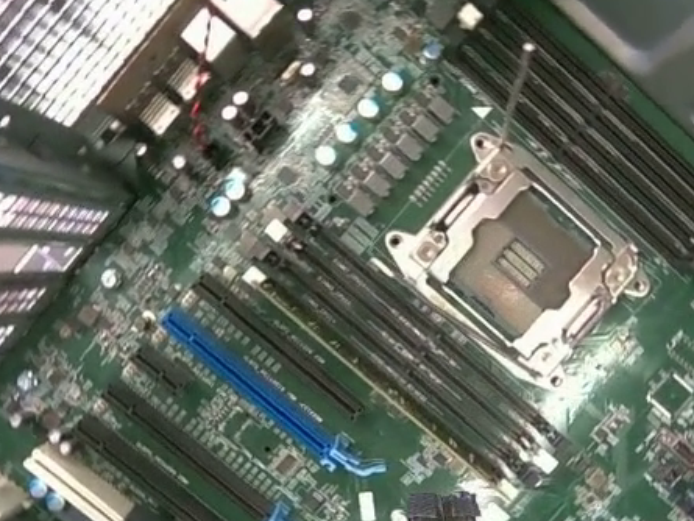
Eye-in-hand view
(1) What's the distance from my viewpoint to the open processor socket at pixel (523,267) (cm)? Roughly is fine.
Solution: It's roughly 26 cm from the lens.
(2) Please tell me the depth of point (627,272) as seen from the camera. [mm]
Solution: That's 258 mm.
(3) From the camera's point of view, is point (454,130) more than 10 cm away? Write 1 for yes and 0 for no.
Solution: 1
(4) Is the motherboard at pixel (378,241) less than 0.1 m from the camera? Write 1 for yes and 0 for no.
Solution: 0
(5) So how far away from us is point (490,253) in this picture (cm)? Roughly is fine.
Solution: It's roughly 26 cm from the lens.
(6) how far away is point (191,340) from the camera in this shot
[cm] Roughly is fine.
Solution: It's roughly 26 cm from the lens.
